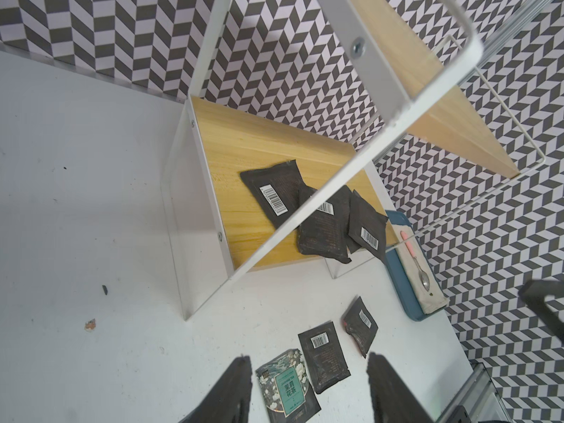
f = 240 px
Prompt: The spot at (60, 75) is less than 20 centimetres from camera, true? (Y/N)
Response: N

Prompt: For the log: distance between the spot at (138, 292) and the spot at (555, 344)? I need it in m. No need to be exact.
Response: 0.91 metres

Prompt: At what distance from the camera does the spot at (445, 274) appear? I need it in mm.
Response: 734 millimetres

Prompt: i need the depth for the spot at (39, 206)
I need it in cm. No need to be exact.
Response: 30 centimetres

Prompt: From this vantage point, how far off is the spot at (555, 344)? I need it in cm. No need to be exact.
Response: 53 centimetres

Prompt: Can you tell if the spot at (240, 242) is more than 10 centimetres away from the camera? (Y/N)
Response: Y

